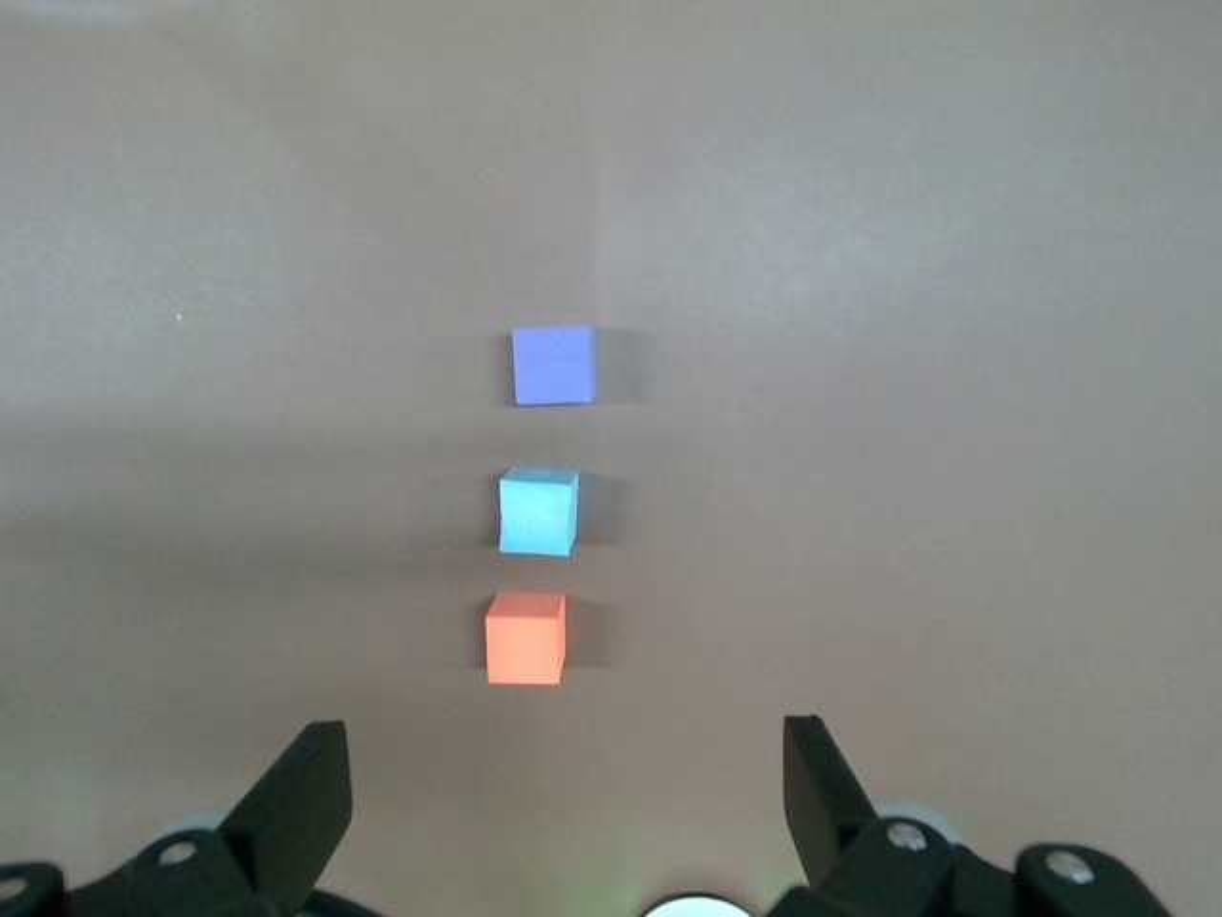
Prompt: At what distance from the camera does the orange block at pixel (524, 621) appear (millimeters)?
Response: Approximately 626 millimeters.

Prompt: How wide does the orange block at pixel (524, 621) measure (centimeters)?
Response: Approximately 7 centimeters.

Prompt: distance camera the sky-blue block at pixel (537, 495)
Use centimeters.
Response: Approximately 61 centimeters.

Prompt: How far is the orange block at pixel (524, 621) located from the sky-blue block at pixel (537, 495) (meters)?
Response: Approximately 0.11 meters.

